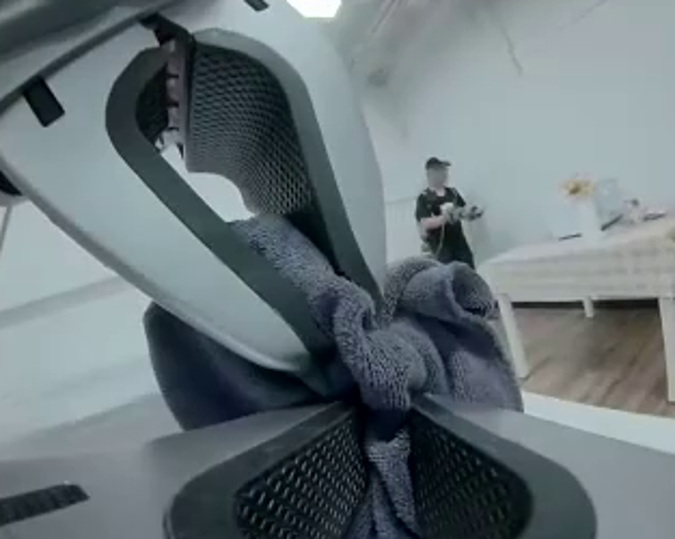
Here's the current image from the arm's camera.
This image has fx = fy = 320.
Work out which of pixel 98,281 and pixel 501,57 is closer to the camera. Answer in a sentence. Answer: Pixel 501,57 is closer to the camera.
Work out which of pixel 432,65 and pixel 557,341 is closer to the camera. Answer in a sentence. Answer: Pixel 557,341 is closer to the camera.
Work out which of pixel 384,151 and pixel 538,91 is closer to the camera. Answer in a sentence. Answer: Pixel 538,91 is closer to the camera.
